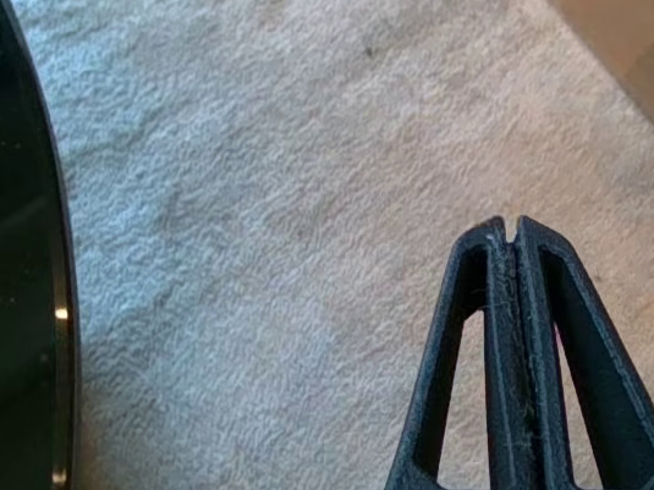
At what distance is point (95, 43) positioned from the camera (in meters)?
0.85

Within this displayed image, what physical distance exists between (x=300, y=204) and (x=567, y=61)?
0.30 meters

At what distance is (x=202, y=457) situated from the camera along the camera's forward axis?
27.74 inches

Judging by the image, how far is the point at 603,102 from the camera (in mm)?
770

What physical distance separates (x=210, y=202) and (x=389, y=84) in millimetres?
208

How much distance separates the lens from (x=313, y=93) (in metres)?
0.80

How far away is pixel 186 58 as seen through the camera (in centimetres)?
83.0

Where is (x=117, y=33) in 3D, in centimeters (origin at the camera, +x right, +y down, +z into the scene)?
(-20.6, -21.1, 84.8)

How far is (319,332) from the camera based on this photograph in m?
0.73

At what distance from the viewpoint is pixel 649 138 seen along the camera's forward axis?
29.62 inches

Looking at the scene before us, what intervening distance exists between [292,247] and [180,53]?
0.24 m

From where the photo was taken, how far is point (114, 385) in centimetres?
73.4

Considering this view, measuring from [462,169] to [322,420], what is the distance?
0.27m

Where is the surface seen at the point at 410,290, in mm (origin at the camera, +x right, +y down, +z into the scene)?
(77, 42, 730)

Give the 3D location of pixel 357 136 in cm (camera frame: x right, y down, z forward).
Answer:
(3.1, -10.4, 78.4)

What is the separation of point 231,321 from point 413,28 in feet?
1.14

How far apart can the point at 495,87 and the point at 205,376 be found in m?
0.39

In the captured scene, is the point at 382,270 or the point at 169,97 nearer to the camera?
the point at 382,270

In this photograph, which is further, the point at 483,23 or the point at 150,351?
the point at 483,23

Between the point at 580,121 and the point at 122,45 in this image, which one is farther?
the point at 122,45

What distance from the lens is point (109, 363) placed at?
2.428 feet
